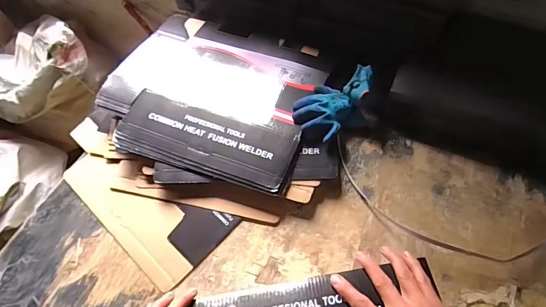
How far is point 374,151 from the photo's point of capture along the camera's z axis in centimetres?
73.0

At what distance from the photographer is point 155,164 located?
71.5 centimetres

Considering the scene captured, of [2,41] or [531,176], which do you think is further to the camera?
[2,41]

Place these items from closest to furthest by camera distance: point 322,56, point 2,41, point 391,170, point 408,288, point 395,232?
1. point 408,288
2. point 395,232
3. point 391,170
4. point 322,56
5. point 2,41

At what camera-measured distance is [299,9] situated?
2.598 feet

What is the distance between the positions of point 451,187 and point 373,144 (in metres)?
0.17

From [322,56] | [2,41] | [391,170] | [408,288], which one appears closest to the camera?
[408,288]

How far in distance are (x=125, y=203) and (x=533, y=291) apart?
73.6 centimetres

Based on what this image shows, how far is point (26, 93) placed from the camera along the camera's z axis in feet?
4.37

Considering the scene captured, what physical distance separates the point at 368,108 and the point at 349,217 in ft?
0.80

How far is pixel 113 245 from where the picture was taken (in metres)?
0.69

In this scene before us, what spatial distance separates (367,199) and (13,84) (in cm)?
127.5

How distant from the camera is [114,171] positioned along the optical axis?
0.76 m

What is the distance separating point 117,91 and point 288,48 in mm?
368

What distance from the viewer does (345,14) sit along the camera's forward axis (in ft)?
2.46

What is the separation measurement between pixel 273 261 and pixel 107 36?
1284 mm

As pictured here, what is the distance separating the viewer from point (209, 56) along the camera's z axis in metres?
0.82

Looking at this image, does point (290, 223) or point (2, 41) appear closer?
point (290, 223)

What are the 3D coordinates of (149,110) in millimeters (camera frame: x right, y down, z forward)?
(-241, -87, 751)

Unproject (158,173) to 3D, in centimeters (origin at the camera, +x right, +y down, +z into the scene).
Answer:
(-20.9, 3.6, 70.9)

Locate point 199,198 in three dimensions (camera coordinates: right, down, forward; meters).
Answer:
(-0.133, 0.081, 0.703)

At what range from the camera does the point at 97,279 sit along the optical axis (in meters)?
0.67

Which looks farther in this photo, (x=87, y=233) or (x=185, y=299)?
(x=87, y=233)
